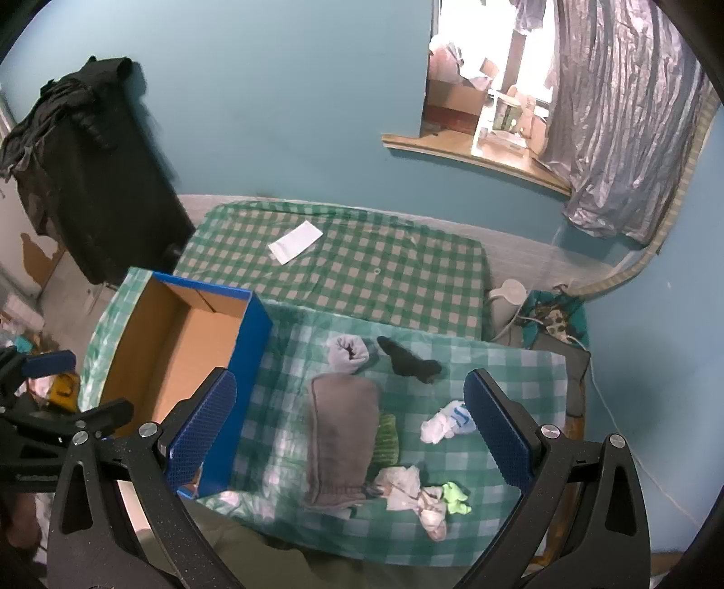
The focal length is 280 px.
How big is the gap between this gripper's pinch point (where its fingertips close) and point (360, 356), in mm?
291

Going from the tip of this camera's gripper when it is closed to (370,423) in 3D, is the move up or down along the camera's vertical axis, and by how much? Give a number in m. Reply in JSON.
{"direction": "down", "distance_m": 0.146}

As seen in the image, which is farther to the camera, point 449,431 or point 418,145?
point 418,145

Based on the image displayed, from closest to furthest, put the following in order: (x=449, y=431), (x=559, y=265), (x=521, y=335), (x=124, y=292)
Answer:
(x=449, y=431), (x=124, y=292), (x=559, y=265), (x=521, y=335)

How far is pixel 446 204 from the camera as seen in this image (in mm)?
911

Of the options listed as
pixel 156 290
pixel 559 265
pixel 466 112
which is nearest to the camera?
pixel 156 290

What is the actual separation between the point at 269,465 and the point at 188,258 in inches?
36.82

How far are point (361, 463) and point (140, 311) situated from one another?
1.436 feet

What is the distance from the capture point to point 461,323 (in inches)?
32.62

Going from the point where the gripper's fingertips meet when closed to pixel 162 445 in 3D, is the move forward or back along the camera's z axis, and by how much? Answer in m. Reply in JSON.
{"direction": "back", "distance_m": 0.072}

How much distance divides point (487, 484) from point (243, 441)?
1.294ft

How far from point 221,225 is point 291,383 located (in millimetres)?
914

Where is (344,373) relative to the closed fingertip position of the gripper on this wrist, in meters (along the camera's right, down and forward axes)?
(-0.011, 0.087, 0.289)

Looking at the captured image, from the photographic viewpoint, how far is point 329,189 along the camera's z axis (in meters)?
0.99

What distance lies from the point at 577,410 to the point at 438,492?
892mm

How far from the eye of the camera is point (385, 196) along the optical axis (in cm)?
95.8

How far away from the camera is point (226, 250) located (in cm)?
103.6

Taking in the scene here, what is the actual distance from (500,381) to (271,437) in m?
0.39

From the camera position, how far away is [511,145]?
2.350 feet

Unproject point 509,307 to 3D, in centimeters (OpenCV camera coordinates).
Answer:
(65.6, 6.2, 101.6)

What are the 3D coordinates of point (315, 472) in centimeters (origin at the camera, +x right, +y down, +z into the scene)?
(-4.7, 23.7, 31.1)

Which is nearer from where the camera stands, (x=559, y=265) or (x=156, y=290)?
(x=156, y=290)

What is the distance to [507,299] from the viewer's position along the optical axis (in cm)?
99.7

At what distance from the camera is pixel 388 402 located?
40.9 centimetres

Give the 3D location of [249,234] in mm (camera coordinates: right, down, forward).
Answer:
(-413, -240, 1073)

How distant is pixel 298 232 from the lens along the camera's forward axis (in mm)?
1040

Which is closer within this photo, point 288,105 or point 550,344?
point 288,105
